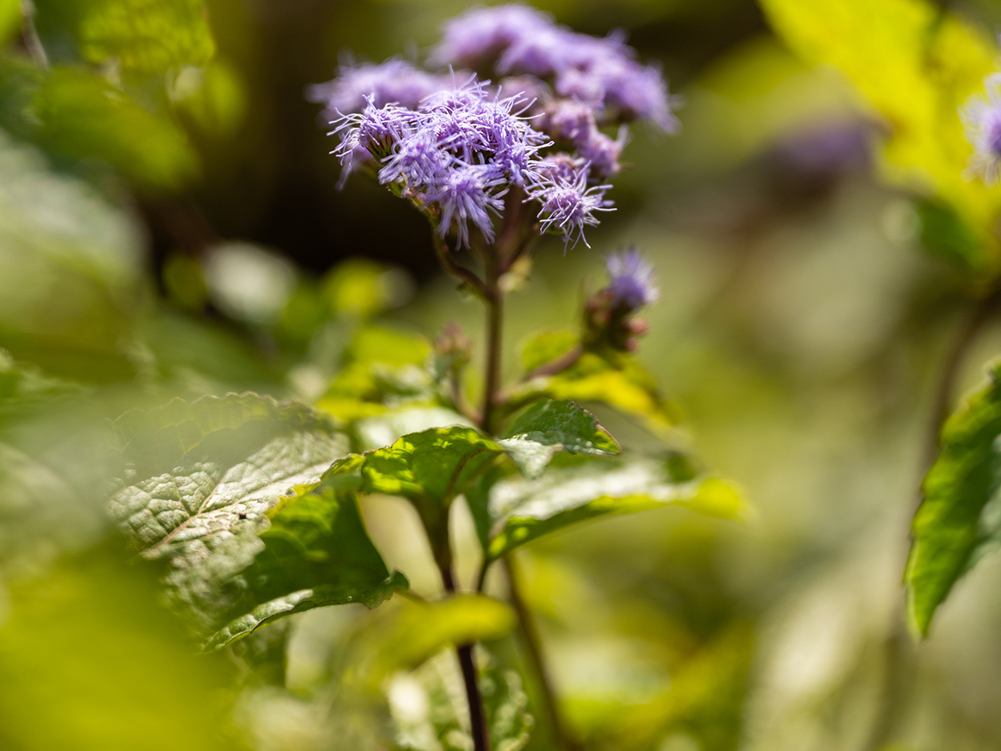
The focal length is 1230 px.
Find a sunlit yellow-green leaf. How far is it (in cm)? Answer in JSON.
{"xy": [889, 63], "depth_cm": 17.0}
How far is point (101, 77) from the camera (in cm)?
14.4
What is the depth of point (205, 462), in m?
0.117
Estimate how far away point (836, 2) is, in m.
0.168
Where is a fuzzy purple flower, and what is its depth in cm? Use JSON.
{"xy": [376, 87], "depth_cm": 14.4}
